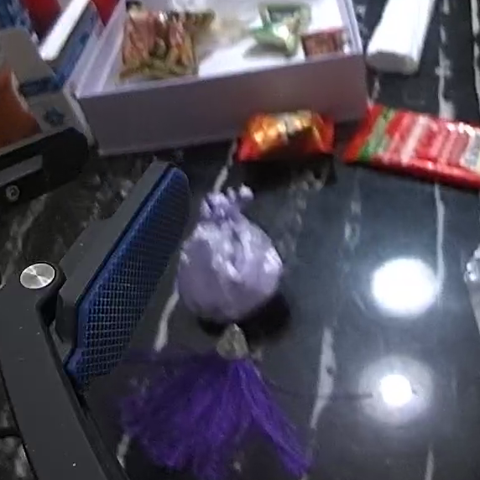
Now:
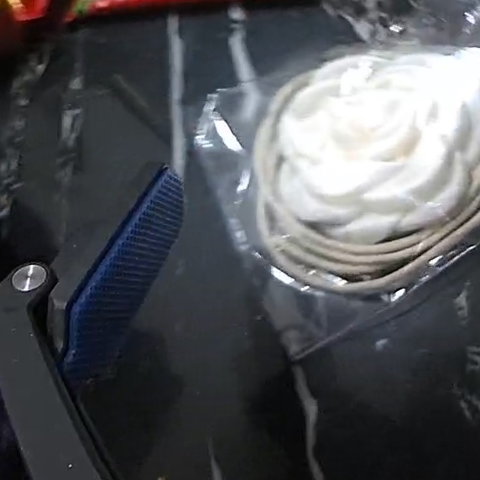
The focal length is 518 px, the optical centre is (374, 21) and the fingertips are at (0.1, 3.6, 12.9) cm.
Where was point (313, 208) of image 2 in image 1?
out of view
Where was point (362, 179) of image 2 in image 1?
out of view
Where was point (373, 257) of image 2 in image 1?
out of view
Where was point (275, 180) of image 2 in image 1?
out of view
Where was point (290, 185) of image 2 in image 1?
out of view
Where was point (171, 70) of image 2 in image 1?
[437, 223]
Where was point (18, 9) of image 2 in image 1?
[318, 140]
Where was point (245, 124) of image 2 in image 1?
out of view
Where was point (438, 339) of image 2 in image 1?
out of view
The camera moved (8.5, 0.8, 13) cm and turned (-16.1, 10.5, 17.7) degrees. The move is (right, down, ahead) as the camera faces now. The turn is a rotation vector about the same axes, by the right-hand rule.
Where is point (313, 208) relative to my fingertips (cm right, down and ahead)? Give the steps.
Match in image 1: out of view, so can't triangulate
Depth ≈ 13.1 cm
Right of the camera ≈ -1.6 cm
Down from the camera ≈ 5.0 cm
Offset = (right, down, depth) − fingertips = (-1.6, 5.0, 13.1) − (0.1, 3.6, 12.9) = (-1.7, 1.4, 0.2) cm
Would closing now pinch that exact spot? maybe
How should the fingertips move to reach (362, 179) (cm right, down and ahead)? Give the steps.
Match in image 1: out of view, so can't triangulate
Depth ≈ 13.1 cm
Right of the camera = (x − centre x) × depth / focal length = (362 − 374) × 13.1 / 518 = -0.3 cm
Down from the camera = (y − centre y) × depth / focal length = (179 − 21) × 13.1 / 518 = 4.0 cm
Offset = (right, down, depth) − fingertips = (-0.3, 4.0, 13.1) − (0.1, 3.6, 12.9) = (-0.4, 0.4, 0.2) cm
Would closing now pinch that exact spot? yes
